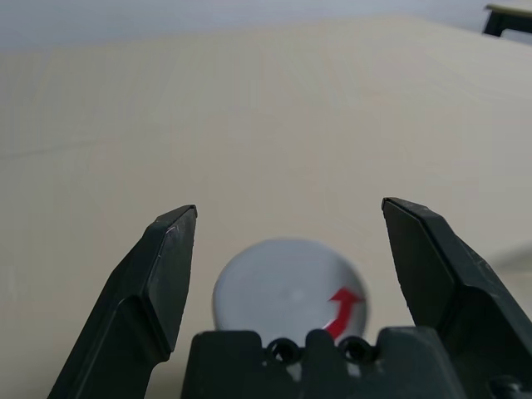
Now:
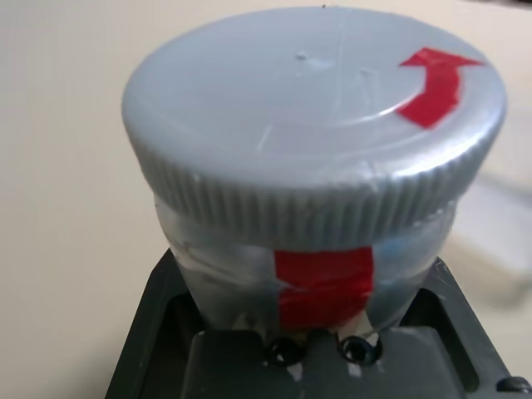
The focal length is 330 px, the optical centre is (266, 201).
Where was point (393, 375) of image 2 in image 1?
on the gripper
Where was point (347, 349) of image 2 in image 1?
on the gripper
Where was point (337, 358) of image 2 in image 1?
on the gripper
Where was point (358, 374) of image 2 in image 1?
on the gripper
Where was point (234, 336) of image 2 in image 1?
on the gripper
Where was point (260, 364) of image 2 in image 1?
on the gripper
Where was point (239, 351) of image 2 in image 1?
on the gripper
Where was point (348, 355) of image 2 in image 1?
on the gripper
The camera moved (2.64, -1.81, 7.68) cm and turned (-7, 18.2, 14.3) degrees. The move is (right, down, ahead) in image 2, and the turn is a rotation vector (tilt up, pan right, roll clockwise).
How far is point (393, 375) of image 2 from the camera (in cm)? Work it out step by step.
In image 1: it moves with the camera, so can't triangulate
Estimated depth ≈ 5.4 cm
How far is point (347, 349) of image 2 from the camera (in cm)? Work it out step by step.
In image 1: it moves with the camera, so can't triangulate
Estimated depth ≈ 6.0 cm
